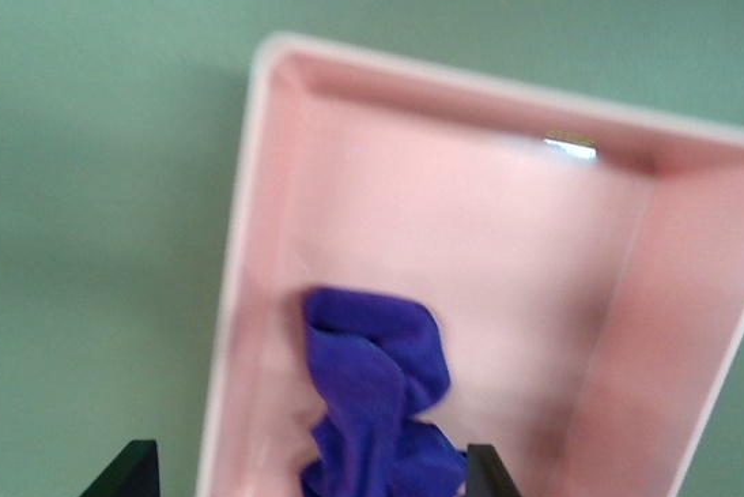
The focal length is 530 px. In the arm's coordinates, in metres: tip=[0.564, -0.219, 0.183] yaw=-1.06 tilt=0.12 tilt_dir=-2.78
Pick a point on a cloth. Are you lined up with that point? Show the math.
Cloth: pixel (384, 479)
Spot straight below the gripper: (337, 294)
Offset right in the image ~ 0.027 m
Offset up in the image ~ -0.093 m
Image right, in the arm's axes = (cos(yaw), sin(yaw)) = (cos(-1.06), sin(-1.06)) = (0.489, -0.872)
Image up, in the arm's axes = (-sin(yaw), cos(yaw)) = (0.872, 0.489)
Move = offset right * image right + offset up * image up = 0.027 * (0.489, -0.872) + (-0.093) * (0.872, 0.489) = (-0.068, -0.069) m
New position = tip + move = (0.564, -0.219) + (-0.068, -0.069) = (0.496, -0.288) m
Length of the move = sqrt((-0.068)**2 + (-0.069)**2) = 0.097 m
Lined up (within 0.02 m)? 0.097 >= 0.02, so no
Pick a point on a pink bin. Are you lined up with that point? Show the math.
Pink bin: pixel (589, 287)
Spot straight below the gripper: (337, 294)
Offset right in the image ~ 0.163 m
Offset up in the image ~ 0.000 m
Image right, in the arm's axes = (cos(yaw), sin(yaw)) = (cos(-1.06), sin(-1.06)) = (0.489, -0.872)
Image up, in the arm's axes = (-sin(yaw), cos(yaw)) = (0.872, 0.489)
Move = offset right * image right + offset up * image up = 0.163 * (0.489, -0.872) + 0.000 * (0.872, 0.489) = (0.080, -0.142) m
New position = tip + move = (0.564, -0.219) + (0.080, -0.142) = (0.644, -0.361) m
Length of the move = sqrt(0.080**2 + (-0.142)**2) = 0.163 m
Lined up (within 0.02 m)? 0.163 >= 0.02, so no
